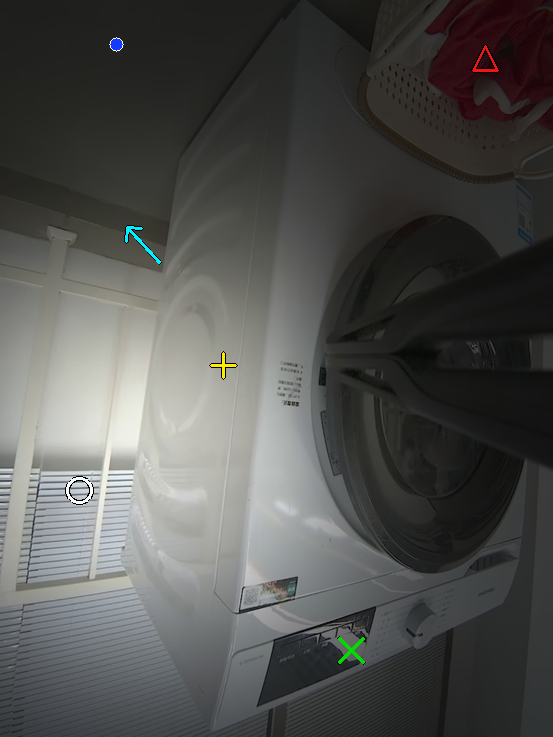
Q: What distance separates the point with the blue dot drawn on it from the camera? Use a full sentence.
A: The camera is separated from the point with the blue dot drawn on it by 0.521 metres.
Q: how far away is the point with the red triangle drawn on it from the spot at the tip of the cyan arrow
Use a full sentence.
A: From the spot at the tip of the cyan arrow to the point with the red triangle drawn on it it is 0.895 metres.
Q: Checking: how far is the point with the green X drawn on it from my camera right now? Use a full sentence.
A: From the lens, the point with the green X drawn on it is about 0.476 metres away.
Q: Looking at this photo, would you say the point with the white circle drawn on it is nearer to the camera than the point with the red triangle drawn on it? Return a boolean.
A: false
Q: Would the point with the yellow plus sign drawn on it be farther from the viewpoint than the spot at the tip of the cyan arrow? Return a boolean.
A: false
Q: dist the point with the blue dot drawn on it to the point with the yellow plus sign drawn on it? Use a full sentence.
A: From the point with the blue dot drawn on it to the point with the yellow plus sign drawn on it it is 0.499 metres.
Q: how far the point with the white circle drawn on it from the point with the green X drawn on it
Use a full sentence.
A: The point with the white circle drawn on it and the point with the green X drawn on it are 0.959 metres apart.
